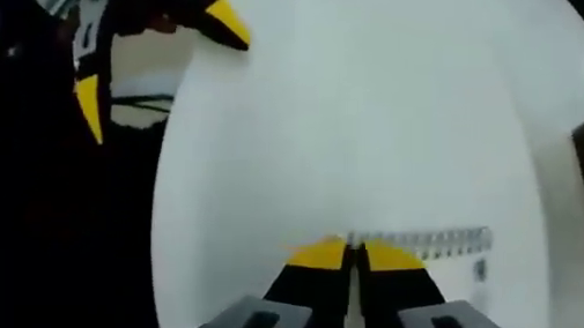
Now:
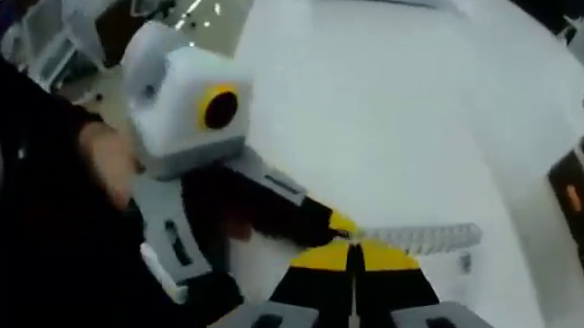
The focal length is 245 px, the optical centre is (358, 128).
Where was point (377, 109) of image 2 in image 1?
[400, 18]
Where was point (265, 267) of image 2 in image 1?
[237, 174]
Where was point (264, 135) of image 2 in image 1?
[266, 26]
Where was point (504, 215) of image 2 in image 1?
[528, 164]
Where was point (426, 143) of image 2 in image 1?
[451, 63]
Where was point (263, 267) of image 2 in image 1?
[234, 174]
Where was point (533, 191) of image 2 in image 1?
[557, 148]
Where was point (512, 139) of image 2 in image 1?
[540, 88]
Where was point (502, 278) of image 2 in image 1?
[519, 238]
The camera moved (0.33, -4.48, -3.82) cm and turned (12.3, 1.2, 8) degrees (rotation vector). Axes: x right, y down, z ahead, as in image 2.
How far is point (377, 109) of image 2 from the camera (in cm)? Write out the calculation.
Match in image 1: (400, 18)
Lens distortion: too large to triangulate
Depth by eye ≈ 30.0 cm
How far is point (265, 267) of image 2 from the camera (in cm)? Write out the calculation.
Match in image 1: (237, 174)
Lens distortion: too large to triangulate
Depth by eye ≈ 16.7 cm
